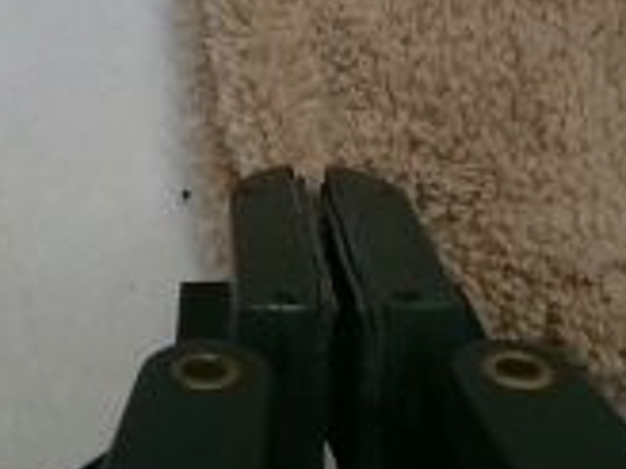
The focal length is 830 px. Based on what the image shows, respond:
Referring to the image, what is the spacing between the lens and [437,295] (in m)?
0.076

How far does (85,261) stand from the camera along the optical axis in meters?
0.126

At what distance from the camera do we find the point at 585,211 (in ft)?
0.370

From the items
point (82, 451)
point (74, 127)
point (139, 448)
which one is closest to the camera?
point (139, 448)

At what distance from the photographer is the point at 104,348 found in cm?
12.1

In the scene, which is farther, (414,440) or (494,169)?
(494,169)

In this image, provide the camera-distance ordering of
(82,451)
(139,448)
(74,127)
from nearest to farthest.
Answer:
1. (139,448)
2. (82,451)
3. (74,127)

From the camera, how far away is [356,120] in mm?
120

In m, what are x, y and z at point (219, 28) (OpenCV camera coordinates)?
(-0.015, -0.032, 0.128)

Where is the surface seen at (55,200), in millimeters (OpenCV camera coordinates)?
(-42, -6, 130)

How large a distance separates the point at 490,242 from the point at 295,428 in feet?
0.144

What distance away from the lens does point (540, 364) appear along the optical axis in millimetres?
71

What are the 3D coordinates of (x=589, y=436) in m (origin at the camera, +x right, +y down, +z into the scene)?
(0.020, 0.015, 0.064)

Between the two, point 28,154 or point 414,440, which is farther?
point 28,154

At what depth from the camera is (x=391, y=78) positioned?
124mm

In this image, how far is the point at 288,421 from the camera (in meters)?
0.078

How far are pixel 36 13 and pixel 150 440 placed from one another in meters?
0.108

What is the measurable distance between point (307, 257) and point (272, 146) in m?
0.037

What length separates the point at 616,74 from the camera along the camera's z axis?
4.95 inches

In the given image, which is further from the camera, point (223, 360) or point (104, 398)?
point (104, 398)

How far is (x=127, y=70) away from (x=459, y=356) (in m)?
0.091

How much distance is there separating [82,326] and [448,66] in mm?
67

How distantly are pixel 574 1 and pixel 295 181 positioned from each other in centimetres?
6.4
